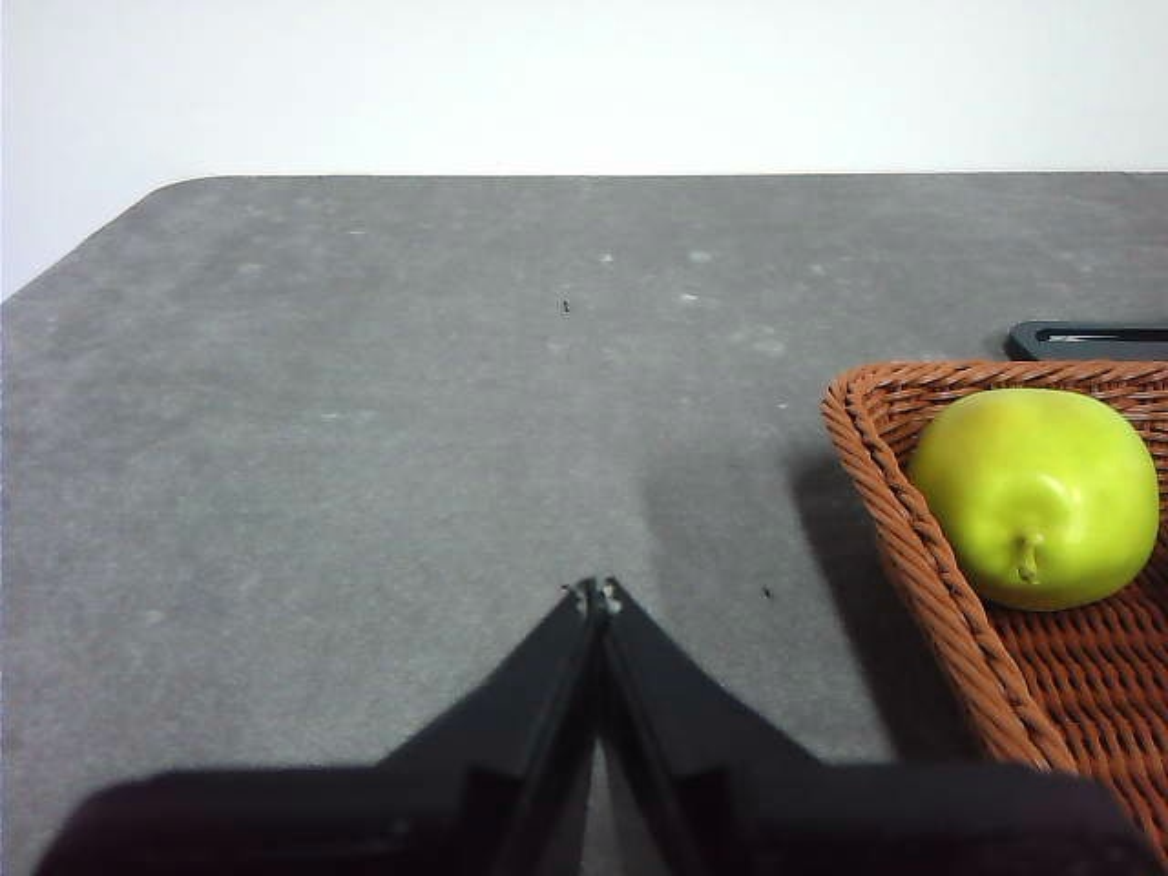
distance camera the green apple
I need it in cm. 23.5 centimetres.
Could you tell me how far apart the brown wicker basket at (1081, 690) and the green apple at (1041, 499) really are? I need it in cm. 6.4 centimetres.
